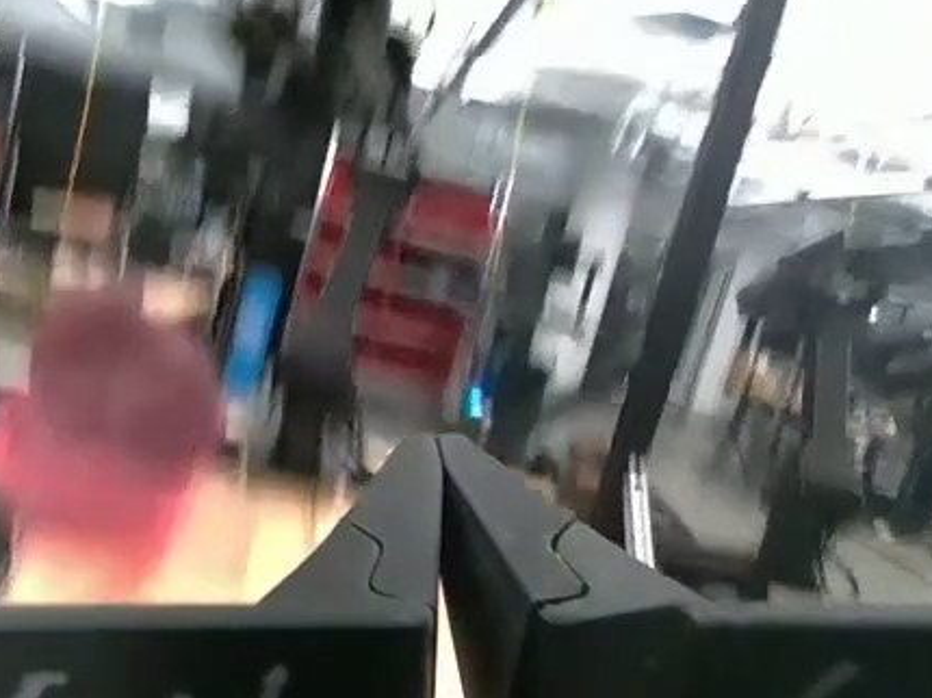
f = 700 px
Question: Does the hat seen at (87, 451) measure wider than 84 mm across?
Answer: yep

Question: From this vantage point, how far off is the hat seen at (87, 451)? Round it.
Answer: approx. 58 cm

